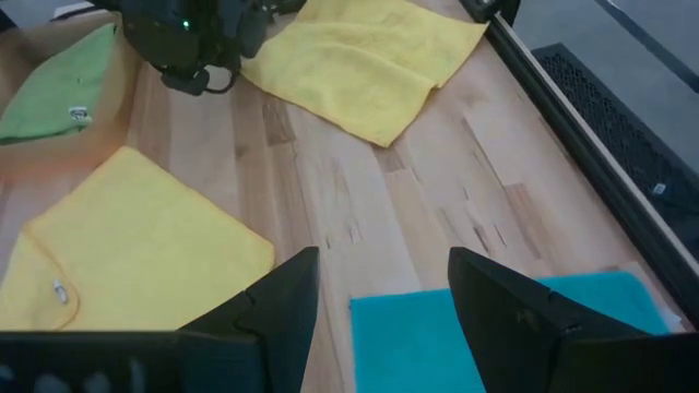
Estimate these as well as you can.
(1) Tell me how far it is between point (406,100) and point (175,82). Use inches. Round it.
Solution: 12
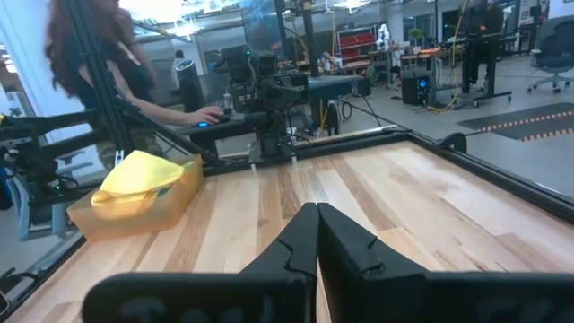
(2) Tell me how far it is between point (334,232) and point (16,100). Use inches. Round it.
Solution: 164
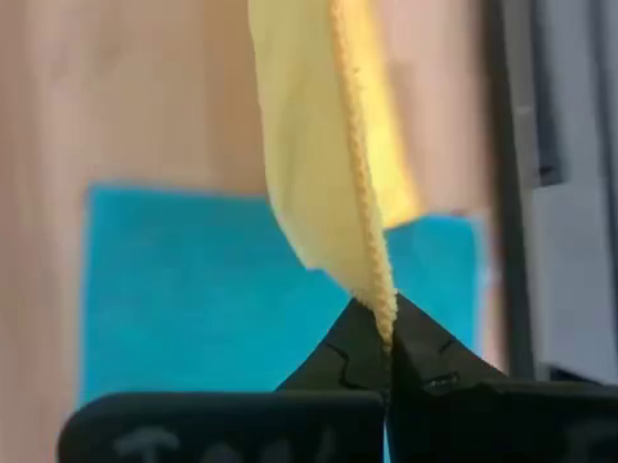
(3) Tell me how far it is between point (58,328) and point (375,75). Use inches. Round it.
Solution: 10
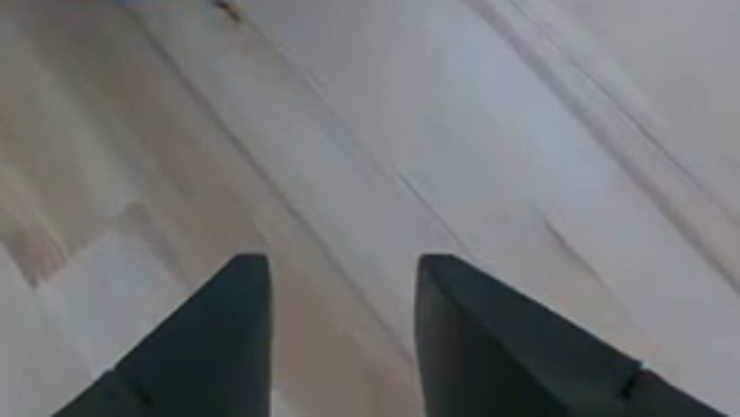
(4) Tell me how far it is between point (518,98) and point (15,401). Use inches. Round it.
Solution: 7
